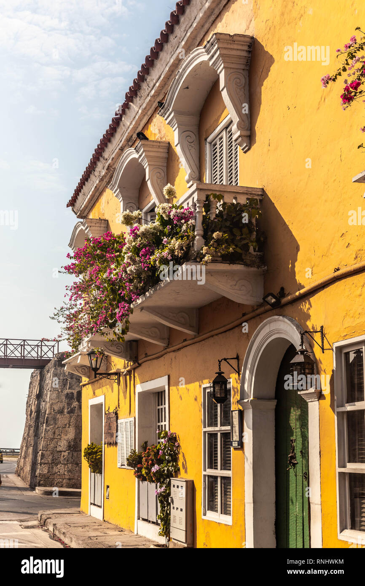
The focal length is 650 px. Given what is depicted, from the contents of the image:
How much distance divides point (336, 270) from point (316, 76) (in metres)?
1.97

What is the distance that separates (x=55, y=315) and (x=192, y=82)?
6723mm

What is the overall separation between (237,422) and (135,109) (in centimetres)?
649

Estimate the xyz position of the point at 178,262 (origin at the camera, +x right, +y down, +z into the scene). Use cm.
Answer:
(-5, -35, 748)

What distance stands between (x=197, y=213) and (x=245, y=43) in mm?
2192

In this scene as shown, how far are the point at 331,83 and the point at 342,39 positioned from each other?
0.40m

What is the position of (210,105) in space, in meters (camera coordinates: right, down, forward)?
(0.39, -2.59, 9.02)

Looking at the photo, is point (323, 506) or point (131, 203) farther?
point (131, 203)

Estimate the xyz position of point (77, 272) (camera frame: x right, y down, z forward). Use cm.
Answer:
(-190, -36, 1184)

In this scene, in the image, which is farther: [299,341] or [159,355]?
[159,355]

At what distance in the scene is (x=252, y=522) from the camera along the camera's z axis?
6957 mm

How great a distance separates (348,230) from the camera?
18.6 feet

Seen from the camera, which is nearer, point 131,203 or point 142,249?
point 142,249

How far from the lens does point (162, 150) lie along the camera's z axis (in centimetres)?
1048

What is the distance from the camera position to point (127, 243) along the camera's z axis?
846cm

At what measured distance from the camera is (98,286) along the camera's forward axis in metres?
10.3

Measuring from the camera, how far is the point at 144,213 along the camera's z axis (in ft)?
38.9

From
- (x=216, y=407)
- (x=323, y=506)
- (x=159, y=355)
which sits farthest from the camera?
(x=159, y=355)

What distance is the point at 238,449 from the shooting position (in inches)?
293

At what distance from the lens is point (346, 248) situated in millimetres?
5684

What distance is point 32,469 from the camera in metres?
27.8

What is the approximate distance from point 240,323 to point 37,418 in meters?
24.9

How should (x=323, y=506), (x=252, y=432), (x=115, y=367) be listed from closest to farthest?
(x=323, y=506) < (x=252, y=432) < (x=115, y=367)
